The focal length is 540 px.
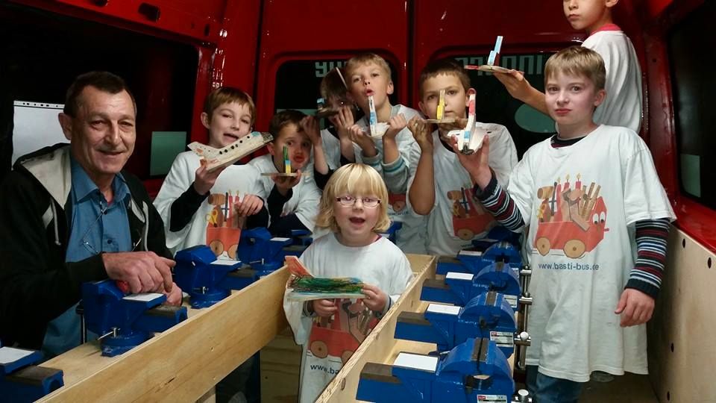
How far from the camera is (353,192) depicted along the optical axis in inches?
79.7

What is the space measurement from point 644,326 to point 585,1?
1.30 meters

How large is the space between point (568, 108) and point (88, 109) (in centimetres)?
170

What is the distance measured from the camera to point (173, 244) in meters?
2.56

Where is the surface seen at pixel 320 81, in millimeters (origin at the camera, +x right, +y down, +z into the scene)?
(-242, -770, 3475)

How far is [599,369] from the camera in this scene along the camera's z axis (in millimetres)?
2018

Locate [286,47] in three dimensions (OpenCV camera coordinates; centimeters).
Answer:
(-46, -100, 350)

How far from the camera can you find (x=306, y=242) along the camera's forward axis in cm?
266

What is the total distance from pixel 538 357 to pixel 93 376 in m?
1.61

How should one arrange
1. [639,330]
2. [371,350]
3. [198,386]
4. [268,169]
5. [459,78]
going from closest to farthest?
[371,350], [198,386], [639,330], [459,78], [268,169]

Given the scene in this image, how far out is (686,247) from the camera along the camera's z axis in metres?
1.99

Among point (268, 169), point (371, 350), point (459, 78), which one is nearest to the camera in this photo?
point (371, 350)

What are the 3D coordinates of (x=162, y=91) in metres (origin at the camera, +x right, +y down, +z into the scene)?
(-1.12, -0.63, 3.09)

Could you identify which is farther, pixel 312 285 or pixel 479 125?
pixel 479 125

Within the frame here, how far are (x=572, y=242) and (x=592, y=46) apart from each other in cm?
81

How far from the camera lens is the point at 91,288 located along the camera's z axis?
1.46 m

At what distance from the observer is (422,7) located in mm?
3225

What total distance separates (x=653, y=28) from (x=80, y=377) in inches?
111

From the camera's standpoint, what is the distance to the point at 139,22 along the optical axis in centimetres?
263

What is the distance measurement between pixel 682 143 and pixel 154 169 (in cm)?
273

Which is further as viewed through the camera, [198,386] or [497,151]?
[497,151]

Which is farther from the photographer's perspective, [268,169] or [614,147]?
[268,169]

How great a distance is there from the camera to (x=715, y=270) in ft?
5.61
